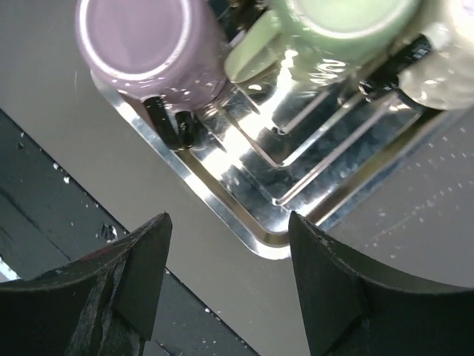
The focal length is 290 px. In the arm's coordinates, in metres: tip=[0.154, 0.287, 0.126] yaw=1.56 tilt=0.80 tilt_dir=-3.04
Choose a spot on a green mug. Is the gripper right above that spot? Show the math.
Green mug: at (328, 37)
Going straight down, the gripper lands at: (244, 193)
Error right in the picture ≈ 0.051 m
Error up in the picture ≈ 0.098 m
Picture right, in the arm's axes = (cos(yaw), sin(yaw)) = (cos(1.56), sin(1.56)) = (0.011, 1.000)
Picture up, in the arm's axes = (-sin(yaw), cos(yaw)) = (-1.000, 0.011)
Move = error right × picture right + error up × picture up = 0.051 × (0.011, 1.000) + 0.098 × (-1.000, 0.011) = (-0.097, 0.052) m
New position = tip + move = (0.154, 0.287) + (-0.097, 0.052) = (0.057, 0.339) m
Length of the move = √((-0.097)² + 0.052²) = 0.110 m
Lined up (within 0.02 m)? 0.110 ≥ 0.02, so no
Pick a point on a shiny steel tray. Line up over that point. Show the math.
Shiny steel tray: at (284, 146)
Going straight down, the gripper lands at: (244, 193)
Error right in the picture ≈ 0.034 m
Error up in the picture ≈ 0.042 m
Picture right, in the arm's axes = (cos(yaw), sin(yaw)) = (cos(1.56), sin(1.56)) = (0.011, 1.000)
Picture up, in the arm's axes = (-sin(yaw), cos(yaw)) = (-1.000, 0.011)
Move = error right × picture right + error up × picture up = 0.034 × (0.011, 1.000) + 0.042 × (-1.000, 0.011) = (-0.042, 0.034) m
New position = tip + move = (0.154, 0.287) + (-0.042, 0.034) = (0.112, 0.321) m
Length of the move = √((-0.042)² + 0.034²) = 0.054 m
Lined up before moving (within 0.02 m)? 0.054 ≥ 0.02, so no
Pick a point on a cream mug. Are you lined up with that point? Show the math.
Cream mug: at (432, 70)
Going straight down, the gripper lands at: (244, 193)
Error right in the picture ≈ 0.123 m
Error up in the picture ≈ 0.089 m
Picture right, in the arm's axes = (cos(yaw), sin(yaw)) = (cos(1.56), sin(1.56)) = (0.011, 1.000)
Picture up, in the arm's axes = (-sin(yaw), cos(yaw)) = (-1.000, 0.011)
Move = error right × picture right + error up × picture up = 0.123 × (0.011, 1.000) + 0.089 × (-1.000, 0.011) = (-0.088, 0.124) m
New position = tip + move = (0.154, 0.287) + (-0.088, 0.124) = (0.066, 0.411) m
Length of the move = √((-0.088)² + 0.124²) = 0.152 m
Lined up (within 0.02 m)? 0.152 ≥ 0.02, so no
